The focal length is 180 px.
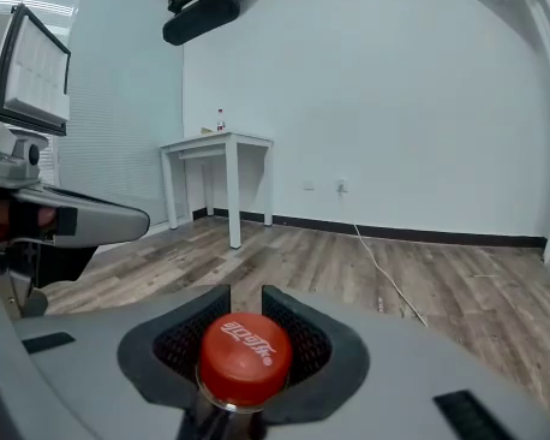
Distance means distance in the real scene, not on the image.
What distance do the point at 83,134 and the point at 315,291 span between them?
1.691 meters

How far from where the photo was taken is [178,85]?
1308 millimetres

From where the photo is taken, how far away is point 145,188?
1271mm

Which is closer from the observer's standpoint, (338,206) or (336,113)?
(336,113)

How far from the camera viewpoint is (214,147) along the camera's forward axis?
3.572 feet

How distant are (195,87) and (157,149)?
780mm

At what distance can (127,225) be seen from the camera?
0.109 meters

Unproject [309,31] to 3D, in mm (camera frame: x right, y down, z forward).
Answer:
(343, -1498, 1014)

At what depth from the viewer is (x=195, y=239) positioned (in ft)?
4.317

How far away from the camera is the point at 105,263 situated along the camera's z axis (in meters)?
0.833

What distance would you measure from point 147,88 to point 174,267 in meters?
1.468

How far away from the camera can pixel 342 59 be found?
1027 millimetres

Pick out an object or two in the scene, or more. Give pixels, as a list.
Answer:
- smooth red cap (243, 356)

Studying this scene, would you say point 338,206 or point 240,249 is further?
point 338,206

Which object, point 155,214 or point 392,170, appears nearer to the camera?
point 392,170

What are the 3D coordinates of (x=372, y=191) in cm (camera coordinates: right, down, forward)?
(73.3, -19.3, 128.3)

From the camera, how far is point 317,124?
1278 millimetres

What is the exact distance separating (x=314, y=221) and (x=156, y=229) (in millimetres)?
1378
